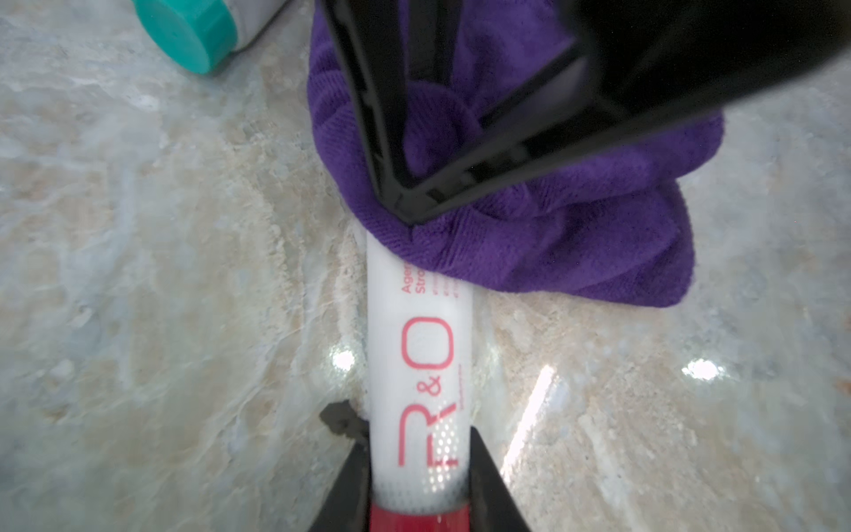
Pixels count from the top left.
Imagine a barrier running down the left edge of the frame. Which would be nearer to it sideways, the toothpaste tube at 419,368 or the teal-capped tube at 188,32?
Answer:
the teal-capped tube
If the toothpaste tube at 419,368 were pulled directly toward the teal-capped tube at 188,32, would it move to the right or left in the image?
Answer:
left
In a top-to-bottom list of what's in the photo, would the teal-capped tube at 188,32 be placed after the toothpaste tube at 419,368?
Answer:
no
